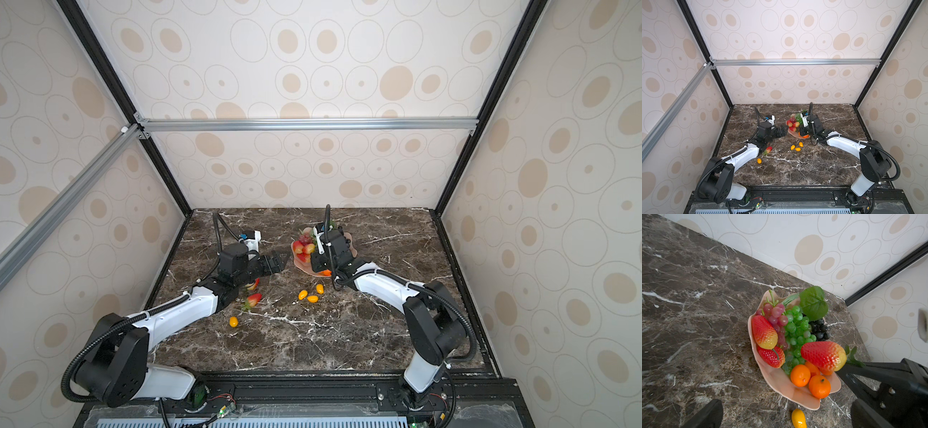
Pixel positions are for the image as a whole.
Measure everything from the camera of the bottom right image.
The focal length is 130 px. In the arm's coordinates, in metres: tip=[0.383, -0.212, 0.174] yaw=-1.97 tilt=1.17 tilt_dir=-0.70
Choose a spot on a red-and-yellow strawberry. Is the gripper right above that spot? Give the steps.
Red-and-yellow strawberry: at (822, 355)
Going straight down, the gripper lands at: (723, 420)
Offset right in the picture ≈ 0.067 m
Offset up in the picture ≈ 0.062 m
Picture right, in the arm's axes = (cos(yaw), sin(yaw)) = (cos(-1.97), sin(-1.97)) = (-0.389, -0.921)
Picture up, in the arm's axes = (-sin(yaw), cos(yaw)) = (0.921, -0.389)
Move = offset right · picture right + offset up · picture up = 0.067 · (-0.389, -0.921) + 0.062 · (0.921, -0.389) = (0.031, -0.086) m
Goal = tip + move = (0.383, -0.212) + (0.031, -0.086) = (0.414, -0.298) m
Distance to move = √(0.031² + (-0.086)²) = 0.091 m
Lined up (within 0.02 m)? 0.091 ≥ 0.02, so no
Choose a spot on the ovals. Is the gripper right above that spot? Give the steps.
Ovals: at (799, 419)
Going straight down, the gripper lands at: (723, 420)
Offset right in the picture ≈ 0.135 m
Offset up in the picture ≈ 0.004 m
Picture right, in the arm's axes = (cos(yaw), sin(yaw)) = (cos(-1.97), sin(-1.97)) = (-0.389, -0.921)
Picture up, in the arm's axes = (-sin(yaw), cos(yaw)) = (0.921, -0.389)
Move = offset right · picture right + offset up · picture up = 0.135 · (-0.389, -0.921) + 0.004 · (0.921, -0.389) = (-0.049, -0.126) m
Goal = tip + move = (0.383, -0.212) + (-0.049, -0.126) = (0.334, -0.338) m
Distance to move = √((-0.049)² + (-0.126)²) = 0.135 m
Lined up (within 0.02 m)? 0.135 ≥ 0.02, so no
